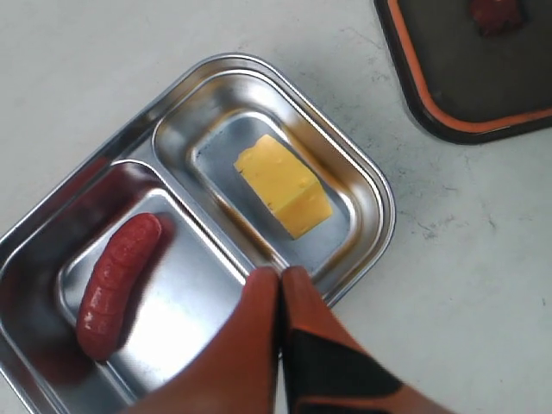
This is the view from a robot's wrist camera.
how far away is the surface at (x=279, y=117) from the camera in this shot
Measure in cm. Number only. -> 28.8
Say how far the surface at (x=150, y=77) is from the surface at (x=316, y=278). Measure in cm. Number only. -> 18.6
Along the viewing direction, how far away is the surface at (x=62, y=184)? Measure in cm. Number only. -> 23.8
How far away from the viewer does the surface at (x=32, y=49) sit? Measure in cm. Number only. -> 32.3
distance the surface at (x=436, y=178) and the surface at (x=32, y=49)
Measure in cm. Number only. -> 30.9
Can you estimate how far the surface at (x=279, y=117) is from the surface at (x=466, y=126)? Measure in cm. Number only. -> 12.1
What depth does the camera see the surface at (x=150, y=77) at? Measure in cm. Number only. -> 31.2
